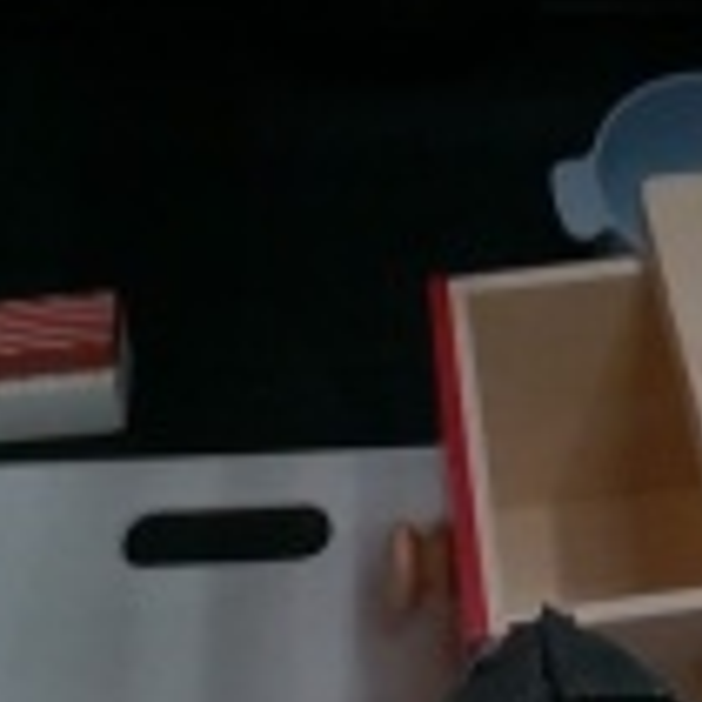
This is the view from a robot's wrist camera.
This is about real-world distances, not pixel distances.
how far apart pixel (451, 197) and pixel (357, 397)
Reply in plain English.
Roughly 5.0 inches in a straight line.
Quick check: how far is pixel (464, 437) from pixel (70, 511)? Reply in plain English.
About 8.1 inches, straight-line.
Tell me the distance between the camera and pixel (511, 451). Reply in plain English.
15.8 inches or so.
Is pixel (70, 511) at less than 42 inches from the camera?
yes
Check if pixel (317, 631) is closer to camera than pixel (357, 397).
yes
